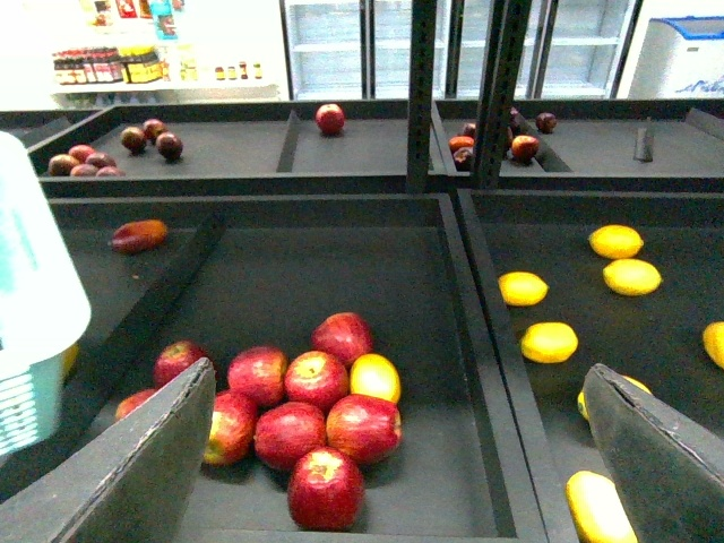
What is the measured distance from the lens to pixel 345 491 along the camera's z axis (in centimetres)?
42.9

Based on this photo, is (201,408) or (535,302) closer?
(201,408)

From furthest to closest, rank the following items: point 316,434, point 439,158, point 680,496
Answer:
point 439,158, point 316,434, point 680,496

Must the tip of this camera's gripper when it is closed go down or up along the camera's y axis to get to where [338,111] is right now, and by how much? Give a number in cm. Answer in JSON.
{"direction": "up", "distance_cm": 56.4}

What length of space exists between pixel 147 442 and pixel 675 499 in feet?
0.291

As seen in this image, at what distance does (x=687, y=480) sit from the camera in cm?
7.3

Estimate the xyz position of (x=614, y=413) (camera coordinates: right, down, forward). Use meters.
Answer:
(0.051, 0.028, 0.091)

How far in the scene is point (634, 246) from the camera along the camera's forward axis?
846 mm

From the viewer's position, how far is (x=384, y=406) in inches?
20.13

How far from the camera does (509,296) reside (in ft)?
2.409

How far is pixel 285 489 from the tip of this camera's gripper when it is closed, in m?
0.447

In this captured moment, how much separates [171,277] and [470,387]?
543mm

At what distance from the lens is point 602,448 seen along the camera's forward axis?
0.312 ft

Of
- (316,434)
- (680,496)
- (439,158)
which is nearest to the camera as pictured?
(680,496)

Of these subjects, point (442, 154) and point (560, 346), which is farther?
point (442, 154)

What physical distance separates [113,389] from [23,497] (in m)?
0.647

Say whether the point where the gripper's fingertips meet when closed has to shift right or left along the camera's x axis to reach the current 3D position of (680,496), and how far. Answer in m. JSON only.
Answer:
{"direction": "right", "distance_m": 0.045}

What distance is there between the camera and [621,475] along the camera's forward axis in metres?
0.086

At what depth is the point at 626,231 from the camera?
857mm

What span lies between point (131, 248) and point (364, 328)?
55.0 cm

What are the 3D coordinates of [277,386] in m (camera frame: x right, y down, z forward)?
(-0.106, 0.137, 0.564)

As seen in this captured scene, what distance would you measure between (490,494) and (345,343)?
0.843 ft

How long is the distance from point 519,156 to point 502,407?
942 millimetres

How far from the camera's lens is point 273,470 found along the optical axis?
1.642 ft

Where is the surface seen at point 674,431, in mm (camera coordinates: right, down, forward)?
(54, 27, 77)

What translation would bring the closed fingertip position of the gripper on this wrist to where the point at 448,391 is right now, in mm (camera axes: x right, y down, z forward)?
(108, 132, 505)

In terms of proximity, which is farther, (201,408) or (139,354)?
(139,354)
